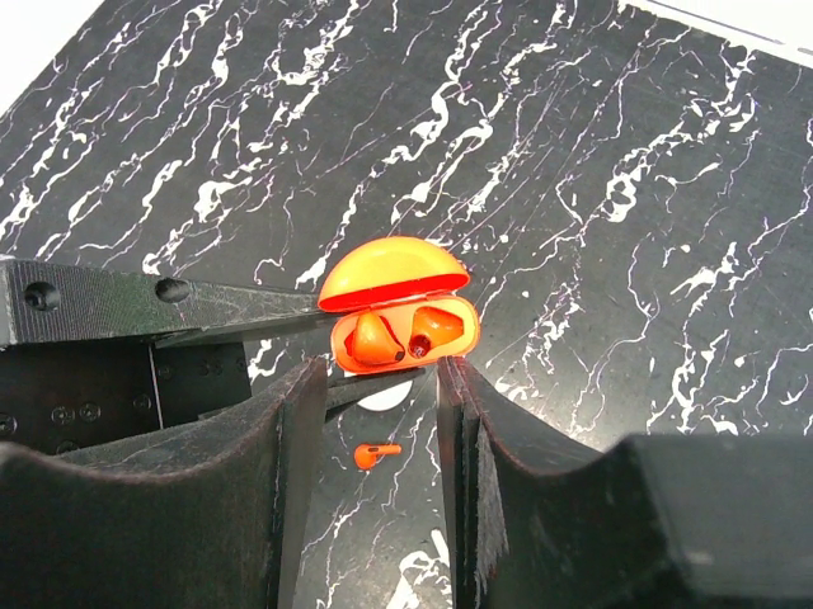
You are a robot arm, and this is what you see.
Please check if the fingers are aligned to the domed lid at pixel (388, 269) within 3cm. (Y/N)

Y

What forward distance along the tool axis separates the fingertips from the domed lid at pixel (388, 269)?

About 21mm

